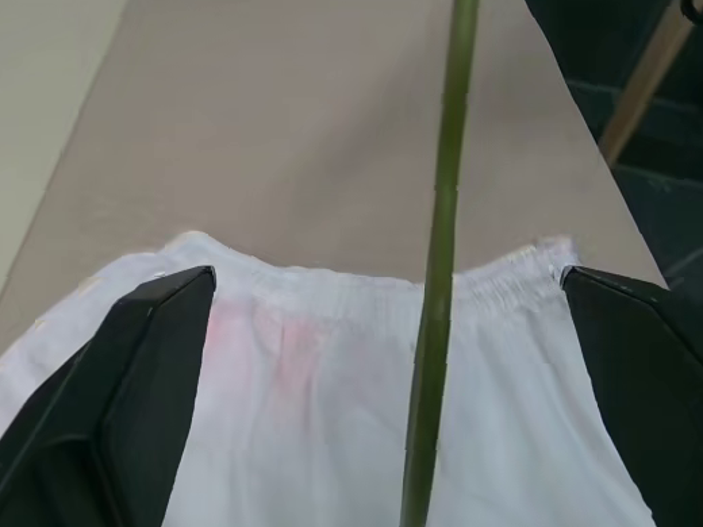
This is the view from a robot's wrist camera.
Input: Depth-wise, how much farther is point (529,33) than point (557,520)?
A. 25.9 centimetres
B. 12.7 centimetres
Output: A. 25.9 centimetres
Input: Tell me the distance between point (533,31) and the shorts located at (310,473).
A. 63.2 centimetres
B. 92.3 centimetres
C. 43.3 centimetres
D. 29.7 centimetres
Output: C. 43.3 centimetres
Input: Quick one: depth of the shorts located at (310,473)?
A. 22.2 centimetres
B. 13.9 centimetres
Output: A. 22.2 centimetres
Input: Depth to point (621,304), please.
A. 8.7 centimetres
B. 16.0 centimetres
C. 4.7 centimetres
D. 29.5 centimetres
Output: A. 8.7 centimetres
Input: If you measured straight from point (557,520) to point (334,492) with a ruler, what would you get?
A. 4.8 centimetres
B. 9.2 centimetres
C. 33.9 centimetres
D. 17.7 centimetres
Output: B. 9.2 centimetres
